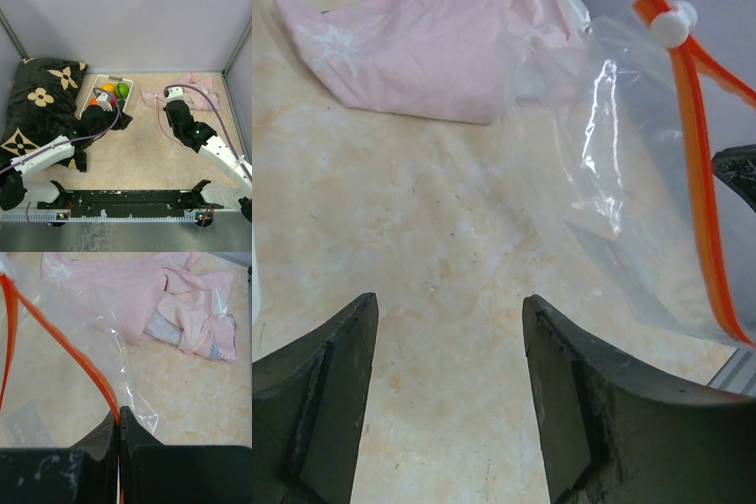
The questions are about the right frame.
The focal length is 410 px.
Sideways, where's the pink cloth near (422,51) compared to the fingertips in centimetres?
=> Left: 2.8 cm
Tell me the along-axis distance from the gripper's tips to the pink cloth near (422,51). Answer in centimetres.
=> Around 31.1 cm
